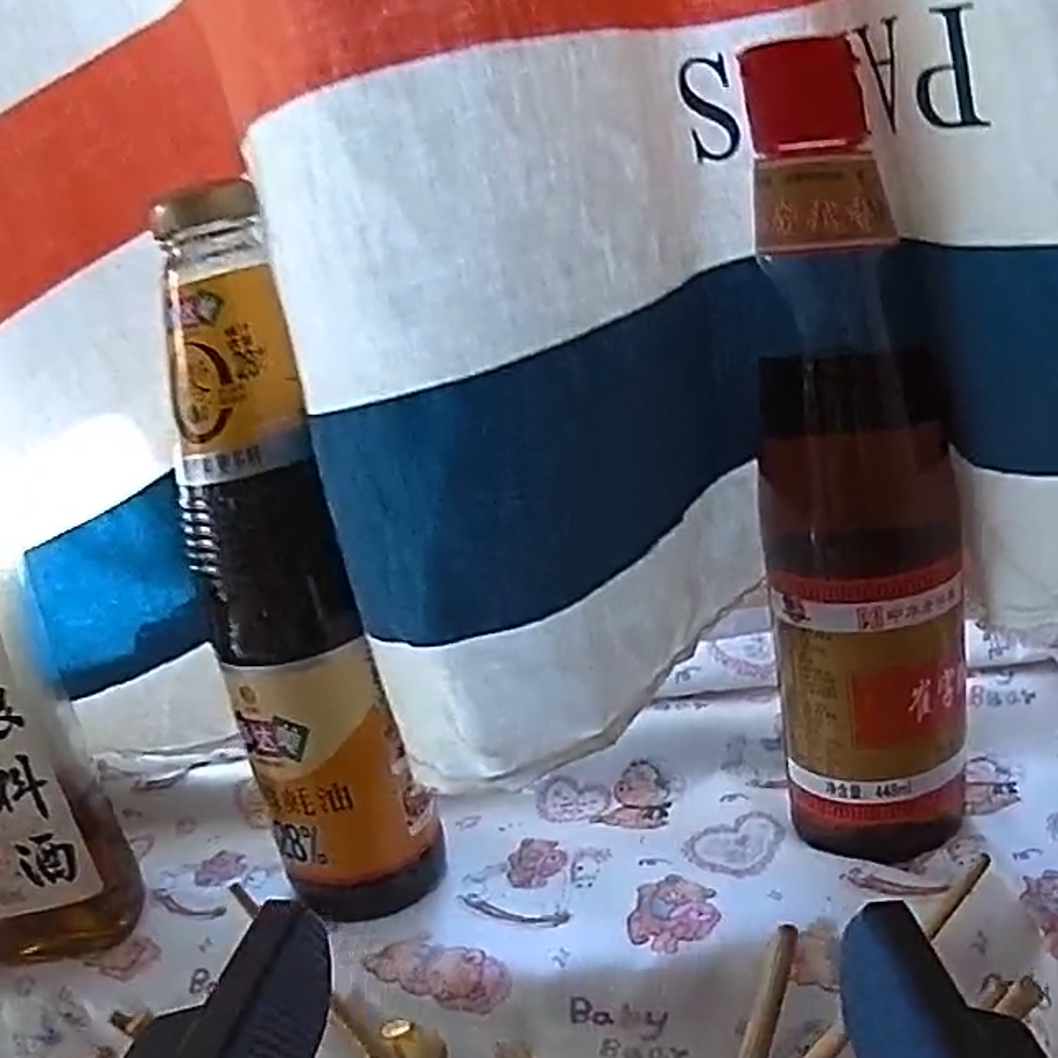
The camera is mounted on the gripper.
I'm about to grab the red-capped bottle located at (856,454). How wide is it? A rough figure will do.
From the image, the width of the red-capped bottle located at (856,454) is estimated at 6cm.
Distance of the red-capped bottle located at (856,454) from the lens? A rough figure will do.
In this image, the depth of the red-capped bottle located at (856,454) is roughly 28cm.
